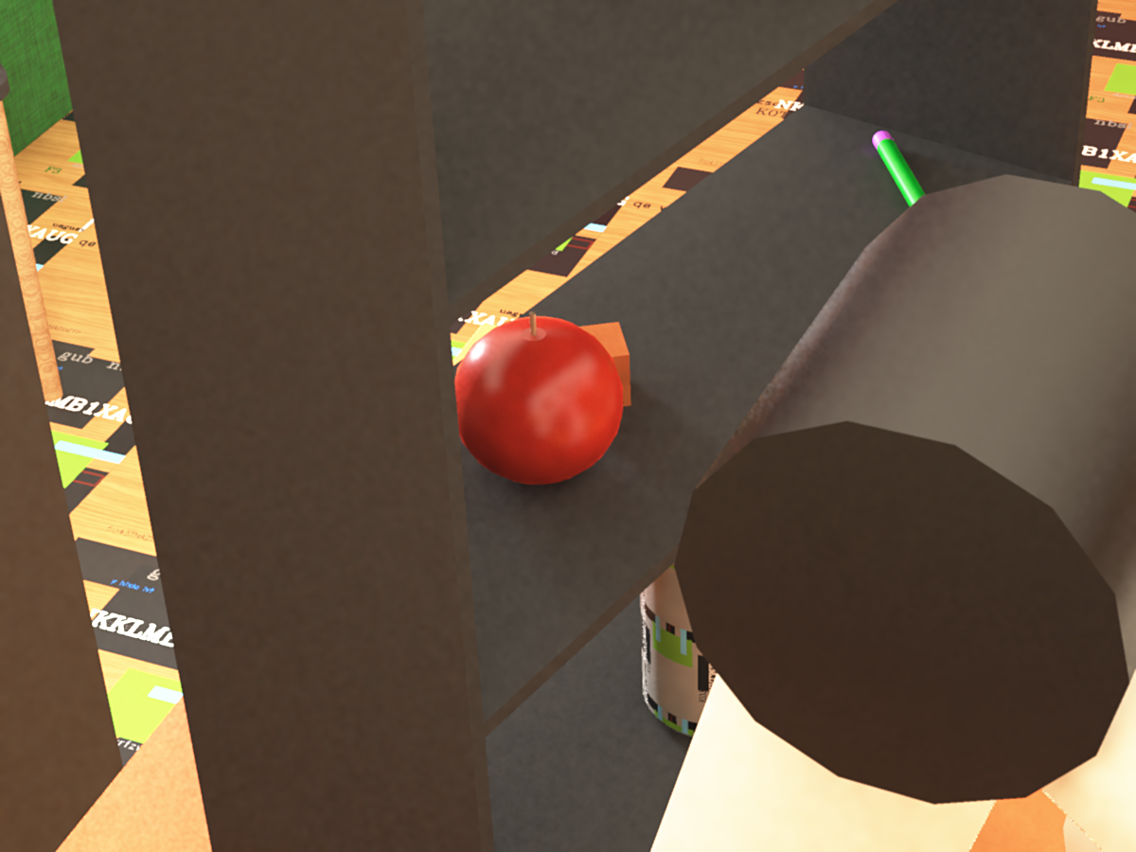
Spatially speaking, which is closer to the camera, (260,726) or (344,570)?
(344,570)

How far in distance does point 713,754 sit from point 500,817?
0.52 metres

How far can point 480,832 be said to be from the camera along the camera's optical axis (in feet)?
2.79

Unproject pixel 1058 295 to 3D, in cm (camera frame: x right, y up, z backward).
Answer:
(10.1, 2.7, -46.4)

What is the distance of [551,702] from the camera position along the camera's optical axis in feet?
3.61

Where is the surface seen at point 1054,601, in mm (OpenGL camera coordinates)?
(93, -33, -431)

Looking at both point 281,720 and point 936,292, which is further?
point 281,720

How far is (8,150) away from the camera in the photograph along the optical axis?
2757 mm

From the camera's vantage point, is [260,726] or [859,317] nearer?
[859,317]

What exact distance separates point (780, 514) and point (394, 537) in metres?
0.36

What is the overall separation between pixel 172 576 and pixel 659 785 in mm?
275

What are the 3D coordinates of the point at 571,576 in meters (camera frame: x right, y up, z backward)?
(0.001, -0.060, -0.893)

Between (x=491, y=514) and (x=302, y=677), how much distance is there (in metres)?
0.11

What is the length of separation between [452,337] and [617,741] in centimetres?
200.3

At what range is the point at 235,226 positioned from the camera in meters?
0.76

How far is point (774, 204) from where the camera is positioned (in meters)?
1.12

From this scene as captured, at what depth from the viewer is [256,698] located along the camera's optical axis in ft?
2.96

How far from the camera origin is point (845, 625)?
0.46m

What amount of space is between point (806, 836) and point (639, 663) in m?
0.60

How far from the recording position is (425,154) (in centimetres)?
68.6

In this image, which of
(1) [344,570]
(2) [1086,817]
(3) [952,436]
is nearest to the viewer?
(3) [952,436]

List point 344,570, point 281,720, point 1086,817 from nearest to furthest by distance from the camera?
point 1086,817, point 344,570, point 281,720

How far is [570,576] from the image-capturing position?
893mm
